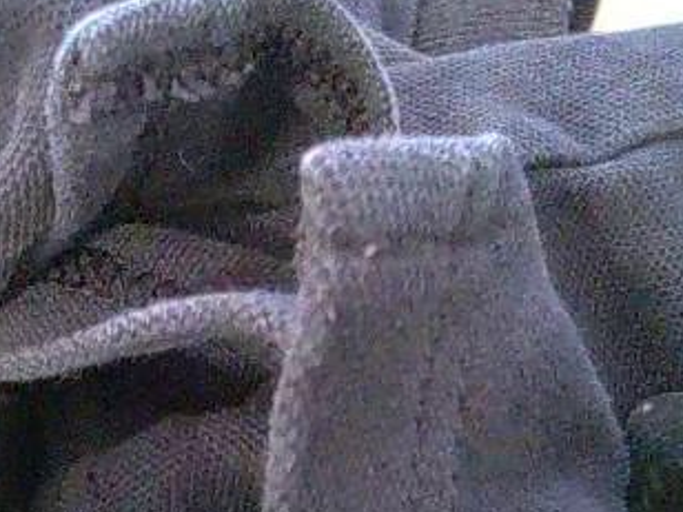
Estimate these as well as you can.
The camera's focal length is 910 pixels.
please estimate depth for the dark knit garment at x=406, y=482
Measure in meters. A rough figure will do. 0.06 m
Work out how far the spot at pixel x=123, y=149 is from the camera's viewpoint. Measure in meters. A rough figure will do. 0.08 m
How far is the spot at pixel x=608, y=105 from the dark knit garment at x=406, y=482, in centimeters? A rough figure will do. 6 cm
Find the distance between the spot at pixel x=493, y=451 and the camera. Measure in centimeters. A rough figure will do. 7 cm
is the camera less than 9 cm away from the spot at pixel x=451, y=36 nope
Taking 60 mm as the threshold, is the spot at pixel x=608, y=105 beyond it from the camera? yep
